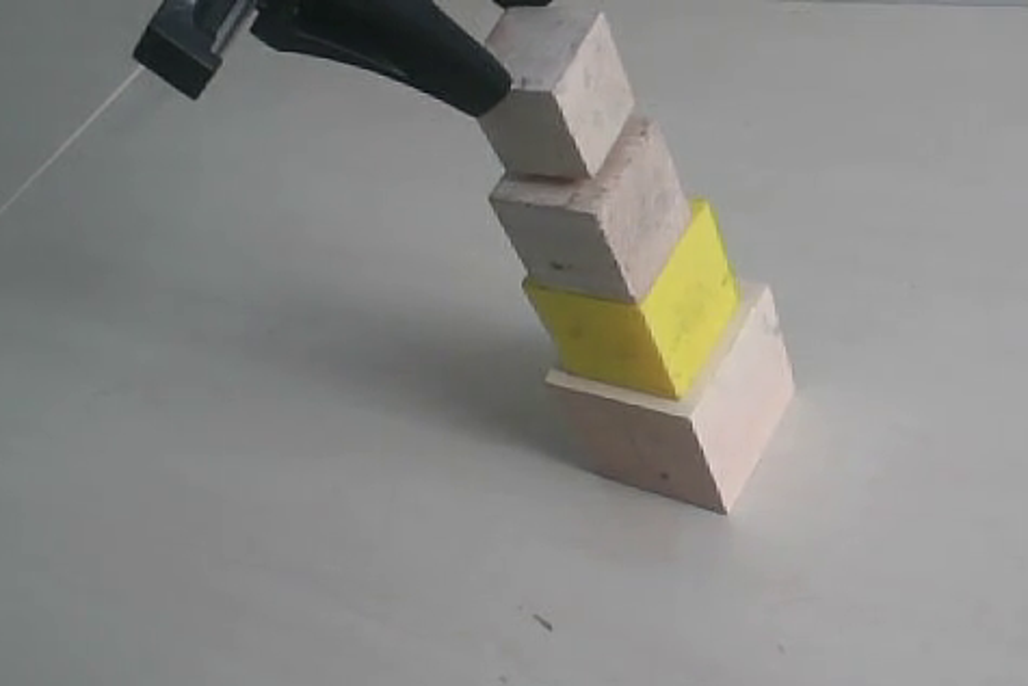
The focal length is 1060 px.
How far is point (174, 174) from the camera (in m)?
0.849
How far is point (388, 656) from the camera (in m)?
0.530
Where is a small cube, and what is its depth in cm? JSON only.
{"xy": [563, 113], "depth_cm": 35.2}
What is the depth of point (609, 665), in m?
0.493
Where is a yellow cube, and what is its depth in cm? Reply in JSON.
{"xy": [650, 345], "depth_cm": 43.4}
